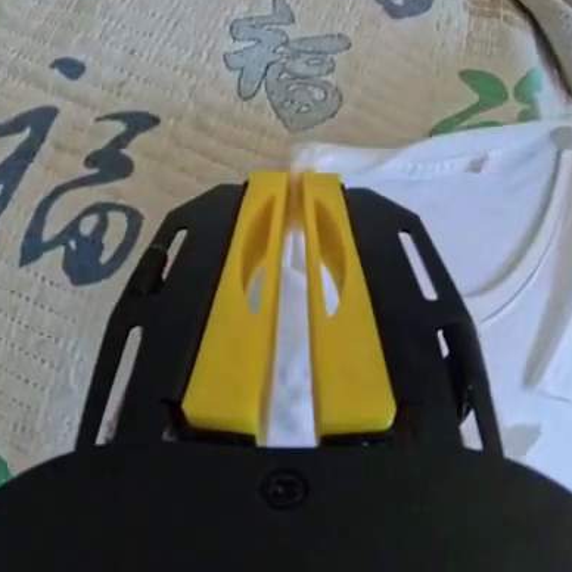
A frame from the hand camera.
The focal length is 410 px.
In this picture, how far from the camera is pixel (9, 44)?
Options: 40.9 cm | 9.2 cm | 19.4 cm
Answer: 19.4 cm
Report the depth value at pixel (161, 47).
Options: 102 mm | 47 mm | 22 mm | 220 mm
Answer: 220 mm
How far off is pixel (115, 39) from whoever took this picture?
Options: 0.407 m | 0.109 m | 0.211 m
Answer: 0.211 m
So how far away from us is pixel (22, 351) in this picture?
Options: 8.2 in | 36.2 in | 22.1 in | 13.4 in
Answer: 8.2 in
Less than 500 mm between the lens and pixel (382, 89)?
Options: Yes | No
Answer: Yes
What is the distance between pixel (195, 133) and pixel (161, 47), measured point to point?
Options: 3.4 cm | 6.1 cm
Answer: 6.1 cm
